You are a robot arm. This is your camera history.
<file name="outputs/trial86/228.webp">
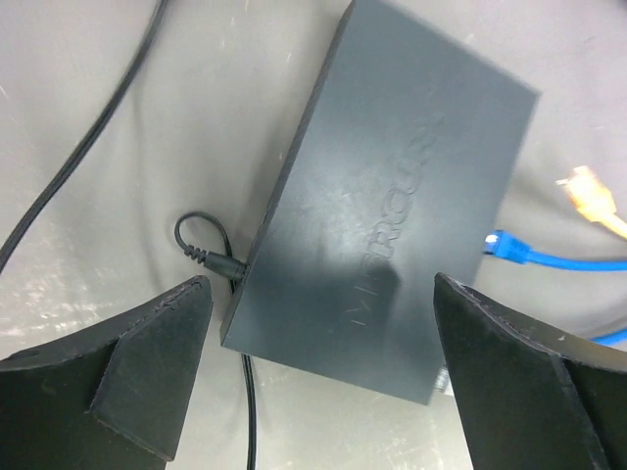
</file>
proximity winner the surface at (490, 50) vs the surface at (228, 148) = the surface at (228, 148)
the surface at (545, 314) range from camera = 222 mm
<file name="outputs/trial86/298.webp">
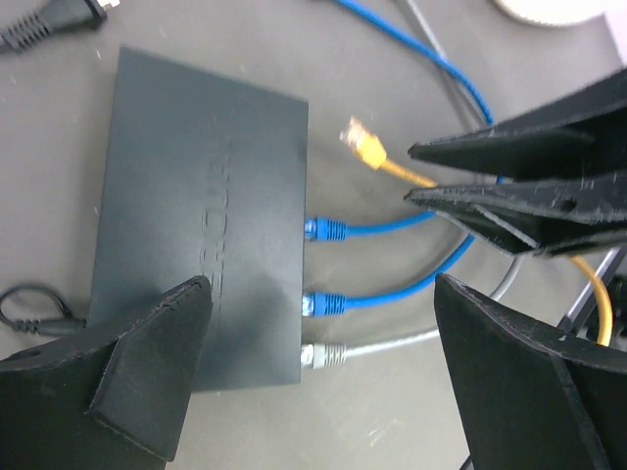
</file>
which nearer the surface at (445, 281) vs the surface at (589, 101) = the surface at (445, 281)
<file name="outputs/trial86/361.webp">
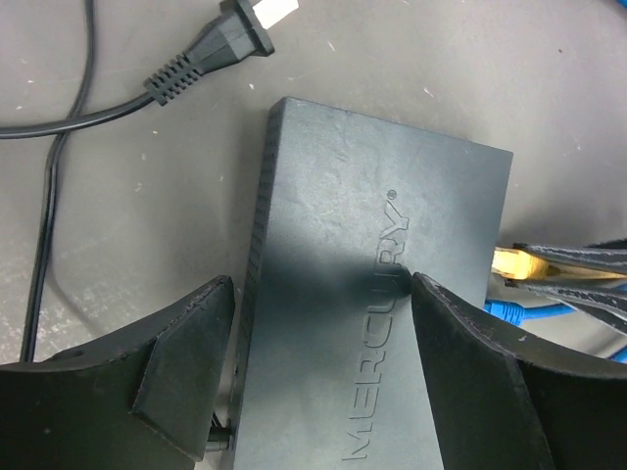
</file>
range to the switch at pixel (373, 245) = 143 mm
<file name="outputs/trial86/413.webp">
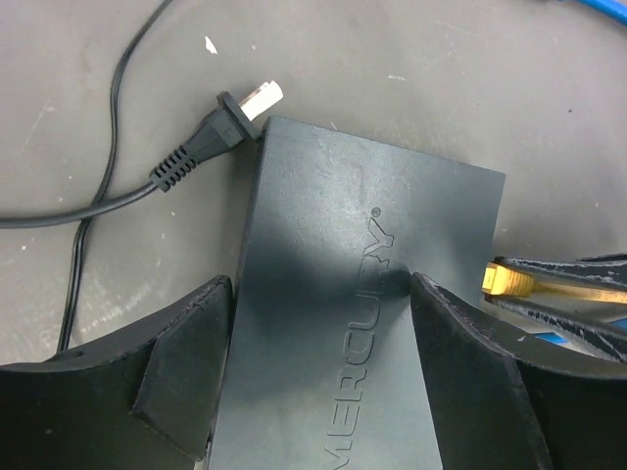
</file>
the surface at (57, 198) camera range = 148 mm
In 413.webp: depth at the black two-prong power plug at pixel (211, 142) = 136 mm
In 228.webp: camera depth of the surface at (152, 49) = 161 mm
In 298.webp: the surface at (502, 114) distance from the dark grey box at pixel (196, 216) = 306 mm
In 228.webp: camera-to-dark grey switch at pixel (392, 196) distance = 165 mm
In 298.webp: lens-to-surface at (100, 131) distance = 191 mm
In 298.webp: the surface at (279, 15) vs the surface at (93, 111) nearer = the surface at (93, 111)
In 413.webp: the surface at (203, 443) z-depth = 114 mm
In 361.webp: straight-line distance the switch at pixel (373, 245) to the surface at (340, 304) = 25 mm
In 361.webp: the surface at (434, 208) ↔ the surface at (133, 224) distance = 114 mm
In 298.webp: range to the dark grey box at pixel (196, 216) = 183 mm
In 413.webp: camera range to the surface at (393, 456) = 158 mm
